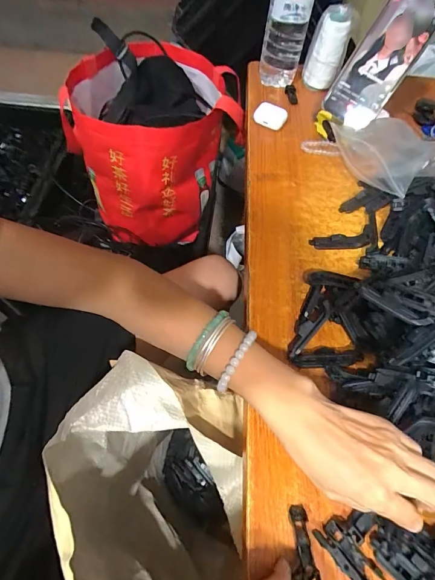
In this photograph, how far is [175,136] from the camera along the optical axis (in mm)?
563

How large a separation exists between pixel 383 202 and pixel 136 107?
0.46 meters

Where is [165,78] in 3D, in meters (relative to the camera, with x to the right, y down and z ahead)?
(-0.105, -0.428, 0.691)

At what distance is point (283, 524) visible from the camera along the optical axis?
0.961ft

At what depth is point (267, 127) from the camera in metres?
0.54

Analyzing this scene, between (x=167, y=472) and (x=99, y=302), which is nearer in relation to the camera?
(x=99, y=302)

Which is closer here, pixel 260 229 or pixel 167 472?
pixel 260 229

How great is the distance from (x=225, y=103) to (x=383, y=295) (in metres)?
0.46

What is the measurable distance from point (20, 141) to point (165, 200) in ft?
1.99

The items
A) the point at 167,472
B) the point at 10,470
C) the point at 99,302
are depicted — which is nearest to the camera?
the point at 99,302

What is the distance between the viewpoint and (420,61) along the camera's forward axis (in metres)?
1.03

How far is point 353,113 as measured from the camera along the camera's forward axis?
0.52m

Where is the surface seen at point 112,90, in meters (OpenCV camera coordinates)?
(-0.231, -0.437, 0.746)

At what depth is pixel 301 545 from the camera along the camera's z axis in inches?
10.92

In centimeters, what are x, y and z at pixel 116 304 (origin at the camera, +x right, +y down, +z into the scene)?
(-8.9, 1.2, 29.9)

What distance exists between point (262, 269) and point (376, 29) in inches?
15.23

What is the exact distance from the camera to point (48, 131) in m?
1.01

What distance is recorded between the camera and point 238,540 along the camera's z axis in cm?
36.9

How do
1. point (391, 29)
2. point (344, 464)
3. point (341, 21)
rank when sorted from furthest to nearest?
1. point (341, 21)
2. point (391, 29)
3. point (344, 464)

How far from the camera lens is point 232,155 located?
107.8 centimetres

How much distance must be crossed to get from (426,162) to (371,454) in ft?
1.36

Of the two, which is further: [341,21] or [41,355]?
[341,21]

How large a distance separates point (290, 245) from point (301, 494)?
0.28 meters
